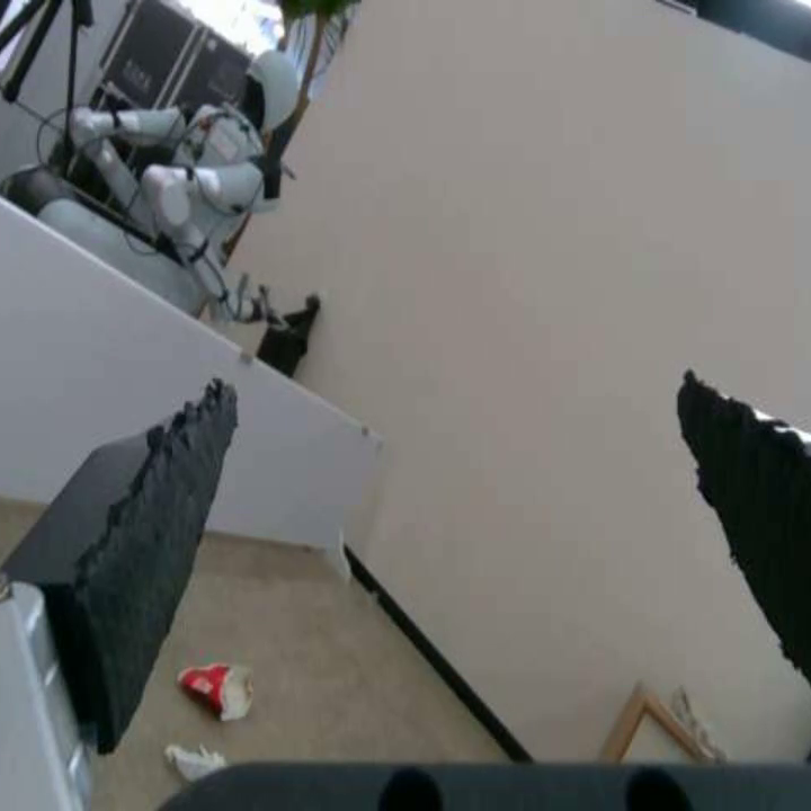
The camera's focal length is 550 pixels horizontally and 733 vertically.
the red-white snack packet longest dimension: 126 millimeters
